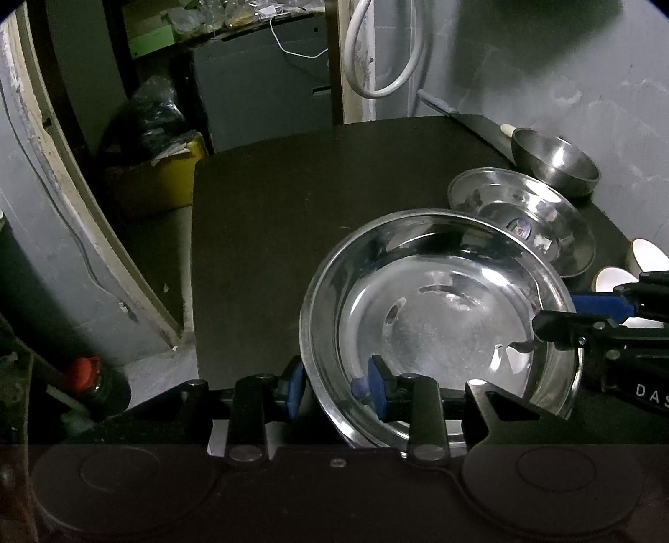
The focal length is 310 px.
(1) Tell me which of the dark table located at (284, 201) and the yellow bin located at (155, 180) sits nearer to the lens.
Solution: The dark table.
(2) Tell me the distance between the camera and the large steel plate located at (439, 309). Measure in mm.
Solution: Roughly 190 millimetres.
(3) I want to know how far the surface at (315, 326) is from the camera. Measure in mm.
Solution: Roughly 162 millimetres.
